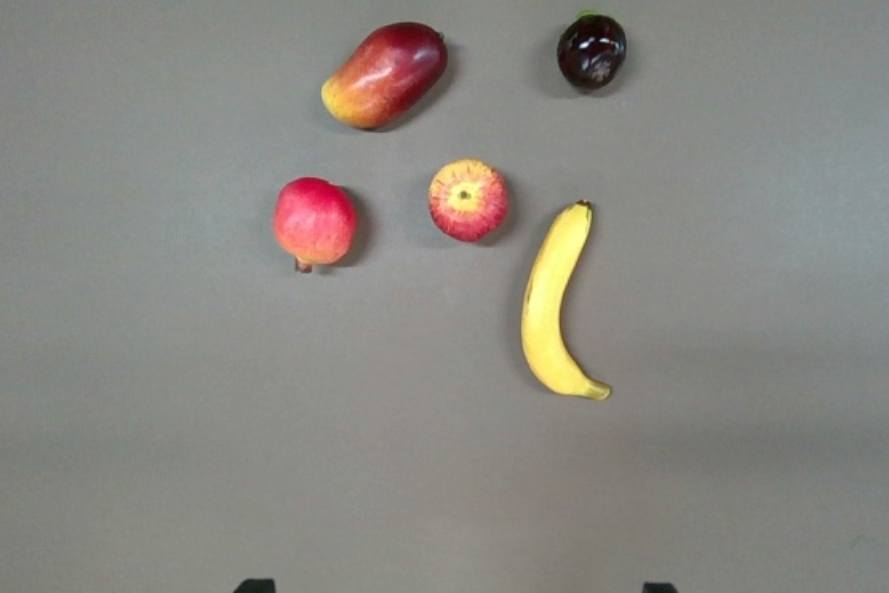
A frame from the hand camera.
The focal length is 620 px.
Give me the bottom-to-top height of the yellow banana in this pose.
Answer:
The yellow banana stands 4.0 cm high.
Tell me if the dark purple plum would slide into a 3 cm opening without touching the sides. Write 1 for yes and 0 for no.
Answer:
0
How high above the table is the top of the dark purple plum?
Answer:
Measured up from the table, the highest point of the dark purple plum is at 5.1 cm.
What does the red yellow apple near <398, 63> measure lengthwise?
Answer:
At its longest, the red yellow apple near <398, 63> measures roughly 11.5 cm.
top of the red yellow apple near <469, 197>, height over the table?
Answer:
Measured up from the table, the highest point of the red yellow apple near <469, 197> is at 6.3 cm.
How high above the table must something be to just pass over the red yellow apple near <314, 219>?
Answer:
Measured up from the table, the highest point of the red yellow apple near <314, 219> is at 6.8 cm.
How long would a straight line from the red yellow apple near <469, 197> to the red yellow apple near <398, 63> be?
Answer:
Straight-line distance, the red yellow apple near <469, 197> to the red yellow apple near <398, 63>: 13.2 cm.
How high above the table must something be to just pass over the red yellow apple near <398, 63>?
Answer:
Measured up from the table, the highest point of the red yellow apple near <398, 63> is at 5.4 cm.
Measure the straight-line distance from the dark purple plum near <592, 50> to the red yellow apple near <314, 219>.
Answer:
Measured in 3D, the distance from the dark purple plum near <592, 50> to the red yellow apple near <314, 219> is 28.5 cm.
